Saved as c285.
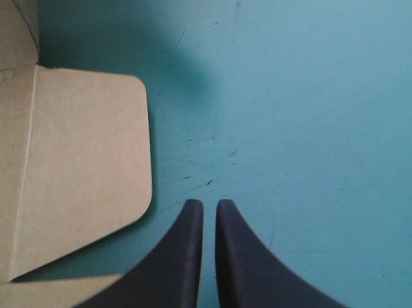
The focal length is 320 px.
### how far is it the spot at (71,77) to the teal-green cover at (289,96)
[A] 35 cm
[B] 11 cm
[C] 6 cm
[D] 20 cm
[D] 20 cm

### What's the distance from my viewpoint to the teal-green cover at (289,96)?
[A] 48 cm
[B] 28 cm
[B] 28 cm

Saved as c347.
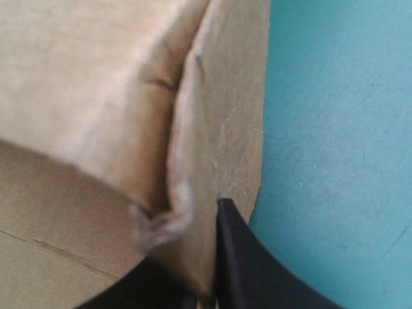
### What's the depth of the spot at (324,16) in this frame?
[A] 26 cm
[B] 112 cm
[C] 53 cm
[A] 26 cm

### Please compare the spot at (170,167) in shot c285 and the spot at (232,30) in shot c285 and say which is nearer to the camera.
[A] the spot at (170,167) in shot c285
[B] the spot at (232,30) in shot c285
[A] the spot at (170,167) in shot c285

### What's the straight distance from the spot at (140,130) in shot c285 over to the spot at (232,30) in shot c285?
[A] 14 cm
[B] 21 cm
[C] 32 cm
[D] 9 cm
[A] 14 cm

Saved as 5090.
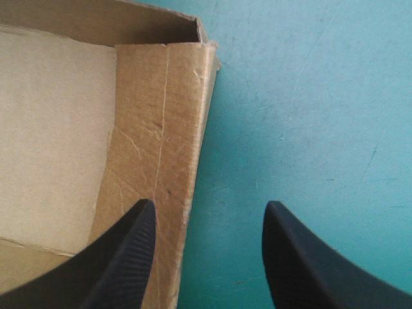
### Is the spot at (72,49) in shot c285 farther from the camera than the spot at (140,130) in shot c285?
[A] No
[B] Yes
[B] Yes

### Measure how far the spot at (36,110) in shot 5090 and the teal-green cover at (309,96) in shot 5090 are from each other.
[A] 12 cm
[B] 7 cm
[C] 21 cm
[C] 21 cm

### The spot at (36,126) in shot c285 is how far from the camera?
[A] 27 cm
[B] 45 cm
[A] 27 cm

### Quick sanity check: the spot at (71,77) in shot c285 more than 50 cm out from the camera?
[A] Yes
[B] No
[B] No

